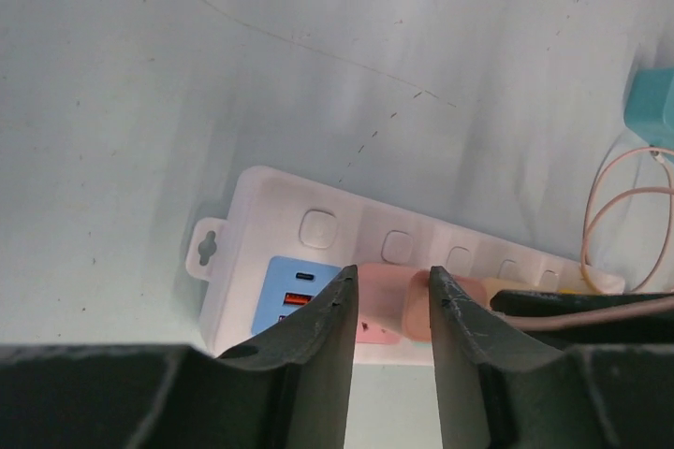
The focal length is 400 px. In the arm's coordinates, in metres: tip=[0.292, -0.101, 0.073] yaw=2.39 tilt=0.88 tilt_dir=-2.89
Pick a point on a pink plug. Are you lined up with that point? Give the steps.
Pink plug: pixel (413, 305)
Where the gripper would land if lowered straight down: (347, 256)
Offset right in the image: about 0.009 m
Offset up in the image: about -0.012 m
Image right, in the arm's axes = (cos(yaw), sin(yaw)) = (cos(2.39), sin(2.39)) = (-0.731, 0.683)
Image up, in the arm's axes = (-sin(yaw), cos(yaw)) = (-0.683, -0.731)
Move = offset right * image right + offset up * image up = 0.009 * (-0.731, 0.683) + (-0.012) * (-0.683, -0.731) = (0.002, 0.015) m
Goal = tip + move = (0.292, -0.101) + (0.002, 0.015) = (0.294, -0.086) m
Distance to move = sqrt(0.002^2 + 0.015^2) = 0.015 m
Lined up (within 0.02 m)? 0.015 < 0.02, so yes
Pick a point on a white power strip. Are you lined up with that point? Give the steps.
White power strip: pixel (278, 202)
Where the gripper would land if lowered straight down: (347, 256)
Offset right in the image: about -0.030 m
Offset up in the image: about 0.026 m
Image right, in the arm's axes = (cos(yaw), sin(yaw)) = (cos(2.39), sin(2.39)) = (-0.731, 0.683)
Image up, in the arm's axes = (-sin(yaw), cos(yaw)) = (-0.683, -0.731)
Move = offset right * image right + offset up * image up = -0.030 * (-0.731, 0.683) + 0.026 * (-0.683, -0.731) = (0.004, -0.039) m
Goal = tip + move = (0.292, -0.101) + (0.004, -0.039) = (0.296, -0.140) m
Distance to move = sqrt(0.004^2 + (-0.039)^2) = 0.039 m
Lined up (within 0.02 m)? 0.039 >= 0.02, so no
